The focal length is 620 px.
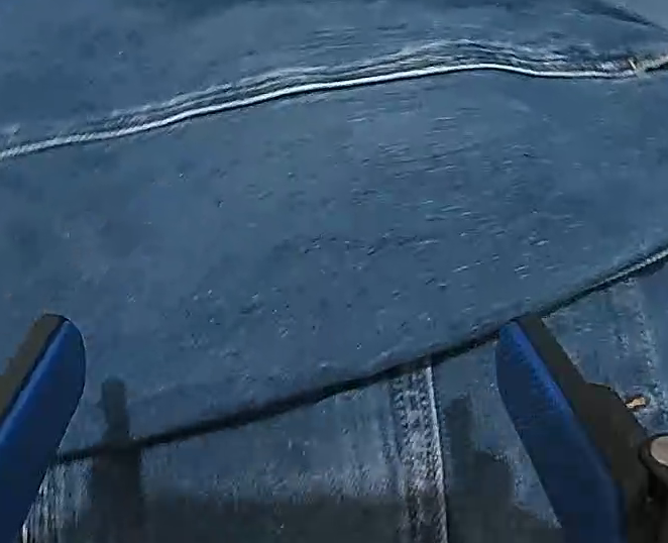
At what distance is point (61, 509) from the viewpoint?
0.491 feet

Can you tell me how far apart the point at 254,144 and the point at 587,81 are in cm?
14.0

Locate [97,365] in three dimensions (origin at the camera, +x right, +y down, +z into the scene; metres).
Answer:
(-0.065, 0.028, 0.164)

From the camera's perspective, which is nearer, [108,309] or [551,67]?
[108,309]

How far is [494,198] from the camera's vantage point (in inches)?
7.64

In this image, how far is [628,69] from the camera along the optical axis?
0.238 meters

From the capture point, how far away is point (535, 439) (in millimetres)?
101

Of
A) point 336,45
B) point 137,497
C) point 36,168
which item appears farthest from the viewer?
point 336,45

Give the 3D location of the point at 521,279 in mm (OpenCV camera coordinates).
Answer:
(57, 4, 184)

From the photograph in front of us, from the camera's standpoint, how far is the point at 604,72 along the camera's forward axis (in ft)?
0.775

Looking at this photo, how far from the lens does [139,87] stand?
0.651 ft

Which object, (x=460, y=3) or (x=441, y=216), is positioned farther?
(x=460, y=3)

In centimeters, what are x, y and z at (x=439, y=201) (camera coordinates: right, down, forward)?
(3.3, -2.1, 19.2)

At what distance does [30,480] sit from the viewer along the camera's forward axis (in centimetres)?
8.5

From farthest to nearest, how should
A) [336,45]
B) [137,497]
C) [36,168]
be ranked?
[336,45] → [36,168] → [137,497]

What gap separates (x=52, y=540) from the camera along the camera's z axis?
144 millimetres

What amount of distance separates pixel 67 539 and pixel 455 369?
117 mm

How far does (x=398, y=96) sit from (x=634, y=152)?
0.099 metres

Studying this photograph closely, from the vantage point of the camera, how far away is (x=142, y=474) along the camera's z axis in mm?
157

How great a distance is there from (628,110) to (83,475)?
237mm

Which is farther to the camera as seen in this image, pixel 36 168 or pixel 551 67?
pixel 551 67
